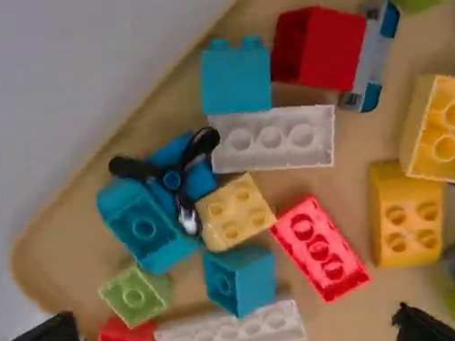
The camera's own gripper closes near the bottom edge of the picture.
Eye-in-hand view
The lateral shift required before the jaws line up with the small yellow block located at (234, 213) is 0.2 cm to the left.
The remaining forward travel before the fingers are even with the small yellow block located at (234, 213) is 10.0 cm.
